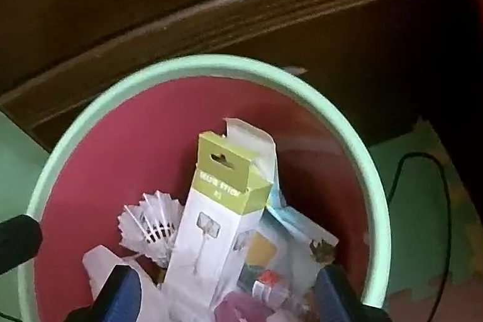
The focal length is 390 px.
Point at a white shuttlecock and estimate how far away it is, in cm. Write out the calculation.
Location: (147, 226)
Endpoints: (140, 252), (157, 191)
Size in the image = √((157 - 140)² + (252 - 191)²) = 63 px
Physical size ≈ 5.9 cm
Distance from the camera = focal length × physical size / size in the image = 390 × 5.9 / 63 = 36.5 cm
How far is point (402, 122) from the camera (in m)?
0.453
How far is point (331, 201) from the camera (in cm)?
28.4
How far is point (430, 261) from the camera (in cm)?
40.7
